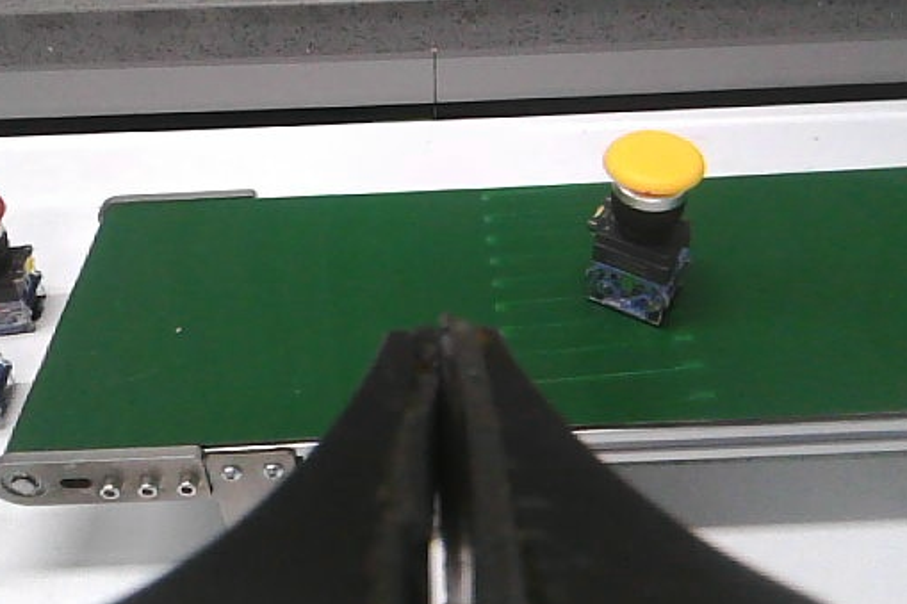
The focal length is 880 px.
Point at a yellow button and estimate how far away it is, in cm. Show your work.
Pixel: (649, 163)
Edge pixels: (604, 163), (704, 163)
Apparent size = 704 − 604 = 100 px
Actual size ≈ 3.9 cm
Distance from the camera = focal length × actual size / apparent size = 880 × 3.9 / 100 = 34.3 cm
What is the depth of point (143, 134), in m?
0.616
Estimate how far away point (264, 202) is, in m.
0.445
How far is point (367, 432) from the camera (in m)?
0.083
